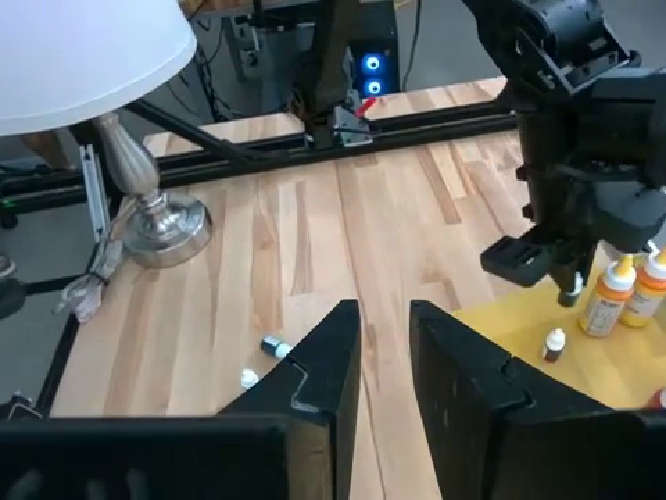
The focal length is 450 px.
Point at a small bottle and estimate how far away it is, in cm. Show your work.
Pixel: (612, 292)
Edge pixels: (595, 286), (625, 303)
Size in pixels = sqrt((625 - 595)^2 + (303 - 286)^2) = 34 px
Actual size ≈ 3.3 cm
Distance = focal length * actual size / size in pixels = 450 * 3.3 / 34 = 43.7 cm
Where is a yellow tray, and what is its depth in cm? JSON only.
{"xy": [616, 367], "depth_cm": 47.7}
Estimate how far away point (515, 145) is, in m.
0.763
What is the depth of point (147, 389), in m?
0.519
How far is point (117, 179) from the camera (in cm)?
58.9
